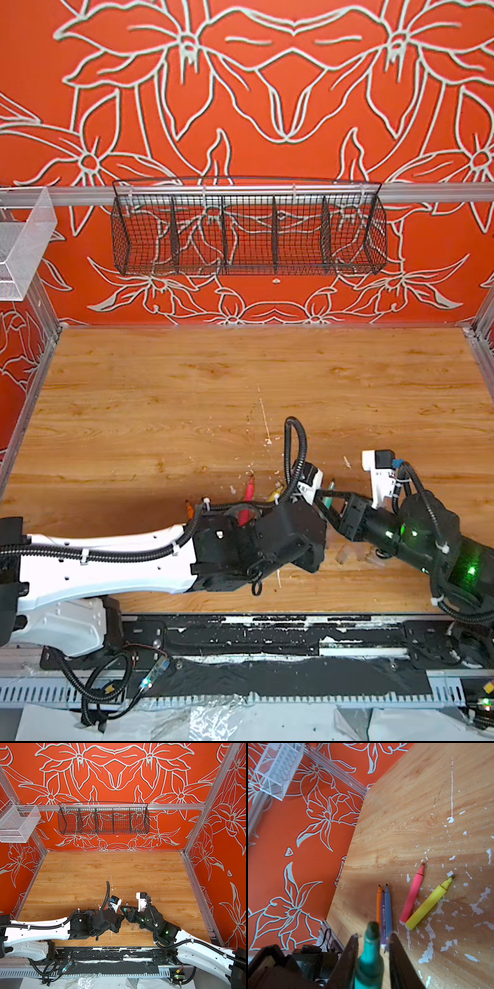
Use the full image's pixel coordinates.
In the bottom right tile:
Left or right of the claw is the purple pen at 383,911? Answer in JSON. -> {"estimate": "right"}
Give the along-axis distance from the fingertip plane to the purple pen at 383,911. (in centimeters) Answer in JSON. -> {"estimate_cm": 17.9}
